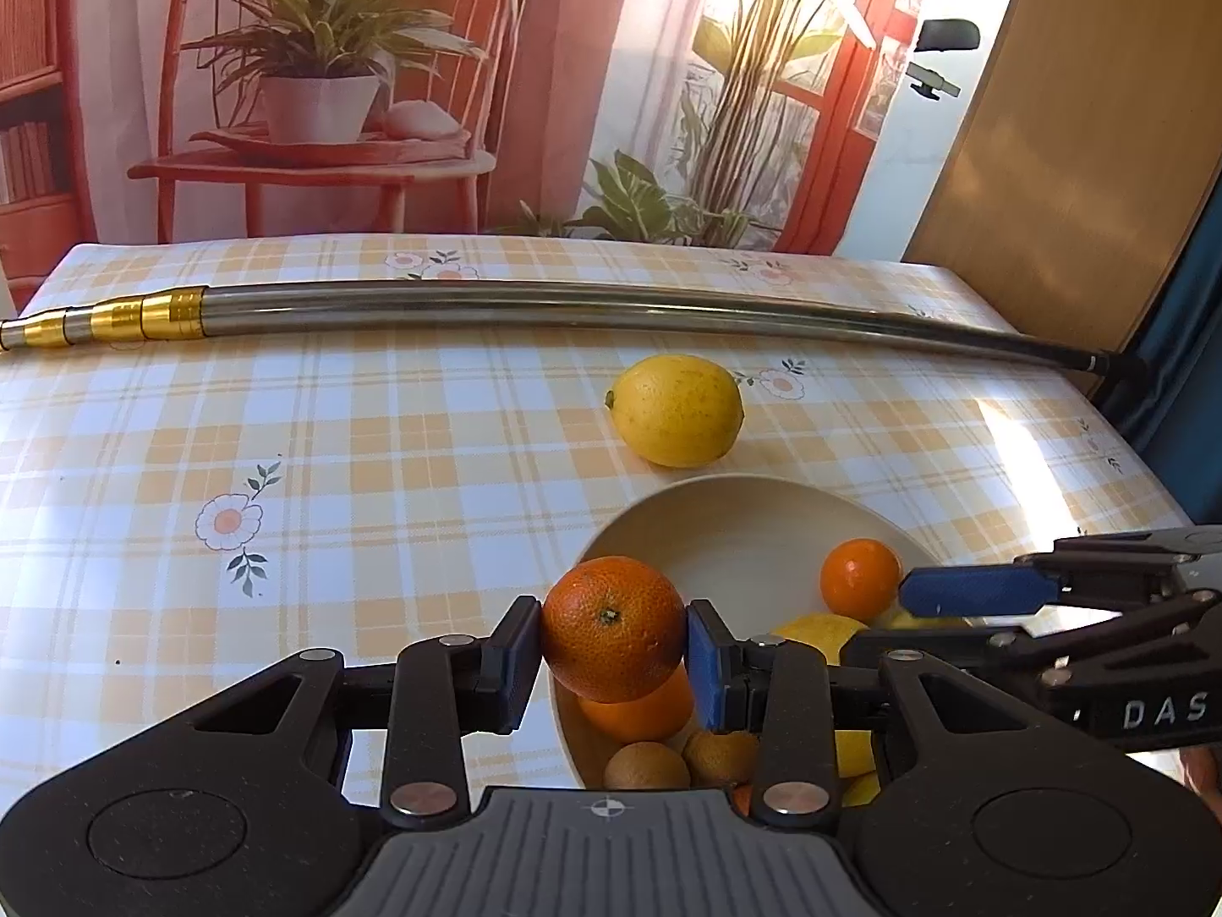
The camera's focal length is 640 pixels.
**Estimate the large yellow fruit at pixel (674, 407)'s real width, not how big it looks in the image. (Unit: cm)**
6.1 cm

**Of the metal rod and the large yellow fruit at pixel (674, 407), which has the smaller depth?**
the large yellow fruit

